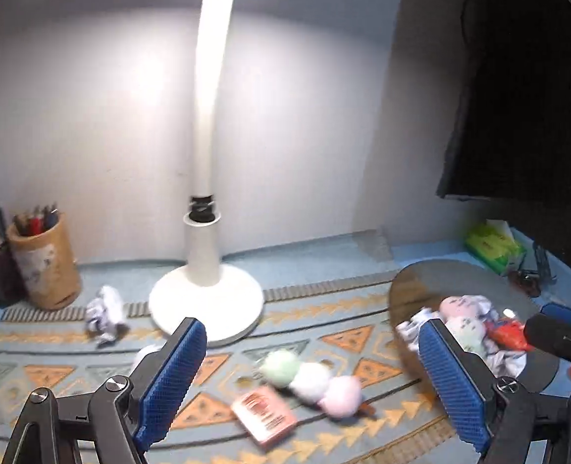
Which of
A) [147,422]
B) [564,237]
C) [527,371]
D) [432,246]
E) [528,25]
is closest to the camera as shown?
[147,422]

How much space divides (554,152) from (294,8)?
2.093 ft

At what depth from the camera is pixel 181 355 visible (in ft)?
0.31

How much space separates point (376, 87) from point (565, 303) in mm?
616

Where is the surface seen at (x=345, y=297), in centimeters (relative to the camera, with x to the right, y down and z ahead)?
(9.3, 10.2, 45.9)

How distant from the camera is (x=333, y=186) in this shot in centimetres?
50.3

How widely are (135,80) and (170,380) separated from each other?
383 mm

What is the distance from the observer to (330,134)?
0.46m

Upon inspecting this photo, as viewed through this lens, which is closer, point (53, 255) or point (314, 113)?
point (53, 255)

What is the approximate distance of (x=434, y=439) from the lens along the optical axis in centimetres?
24.7

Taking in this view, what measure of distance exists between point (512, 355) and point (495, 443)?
32.3cm

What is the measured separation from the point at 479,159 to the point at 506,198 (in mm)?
151

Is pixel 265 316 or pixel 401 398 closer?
pixel 401 398

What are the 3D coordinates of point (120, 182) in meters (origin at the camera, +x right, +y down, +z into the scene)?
(-0.239, -0.071, 0.391)

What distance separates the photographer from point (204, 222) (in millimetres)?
383

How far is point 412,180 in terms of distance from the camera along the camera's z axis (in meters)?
0.55

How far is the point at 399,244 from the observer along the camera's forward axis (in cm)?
61.9

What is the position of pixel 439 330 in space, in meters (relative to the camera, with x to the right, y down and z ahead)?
(0.056, 0.036, 0.097)

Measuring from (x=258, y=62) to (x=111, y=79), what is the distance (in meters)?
0.20

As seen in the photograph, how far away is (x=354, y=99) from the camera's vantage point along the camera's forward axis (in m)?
0.43

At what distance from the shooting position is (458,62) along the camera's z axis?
439 millimetres

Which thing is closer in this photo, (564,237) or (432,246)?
(432,246)

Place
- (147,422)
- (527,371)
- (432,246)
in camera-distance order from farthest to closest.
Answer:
1. (432,246)
2. (527,371)
3. (147,422)
